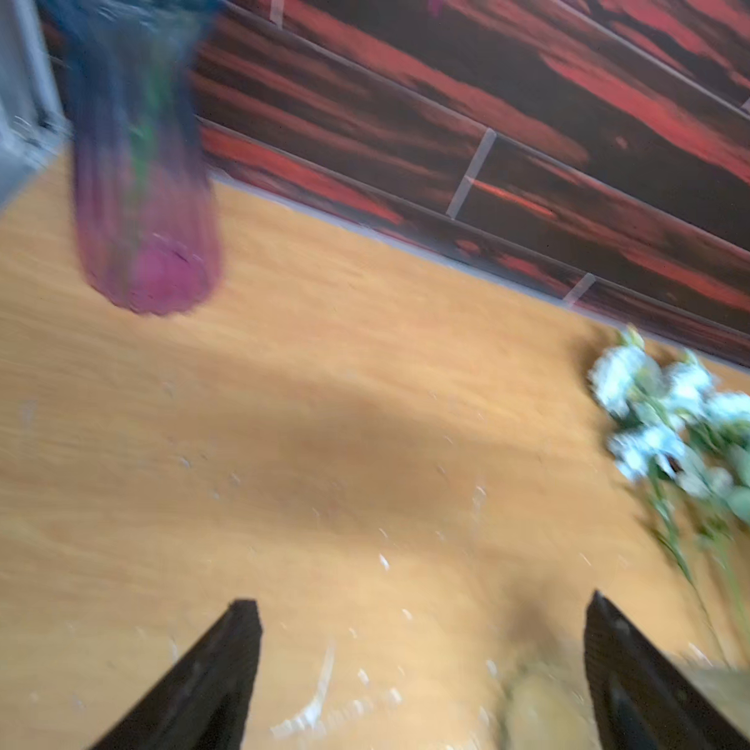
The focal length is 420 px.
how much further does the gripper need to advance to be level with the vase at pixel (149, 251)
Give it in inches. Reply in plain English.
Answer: Measured along the approach axis, the fingertips are short of the vase at pixel (149, 251) by 10.5in.
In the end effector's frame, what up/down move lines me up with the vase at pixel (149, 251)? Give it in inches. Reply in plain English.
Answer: The gripper's vertical error to the vase at pixel (149, 251), expressed in its own frame, is 1.0in up.
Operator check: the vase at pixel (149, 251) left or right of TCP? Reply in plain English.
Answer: Relative to the gripper, the vase at pixel (149, 251) is on the left.
